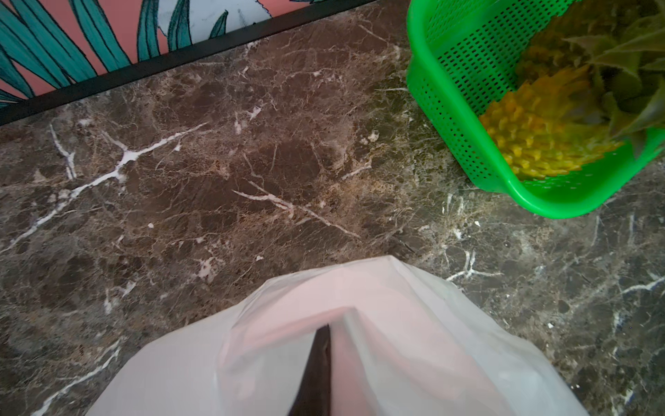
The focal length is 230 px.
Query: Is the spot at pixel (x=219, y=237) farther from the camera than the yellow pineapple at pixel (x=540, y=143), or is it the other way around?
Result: The spot at pixel (x=219, y=237), I'd say.
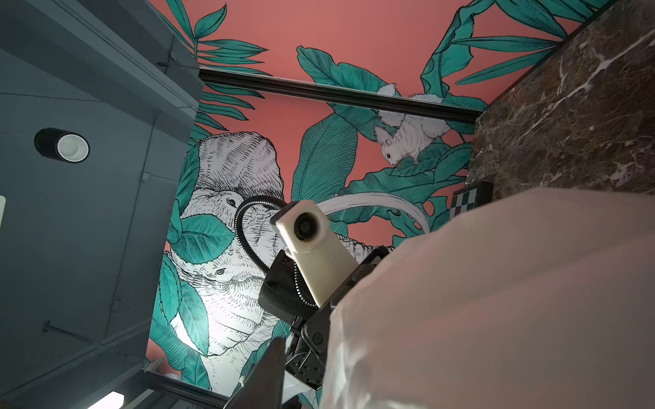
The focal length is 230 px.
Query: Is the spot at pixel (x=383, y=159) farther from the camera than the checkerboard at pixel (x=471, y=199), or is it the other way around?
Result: The spot at pixel (x=383, y=159), I'd say.
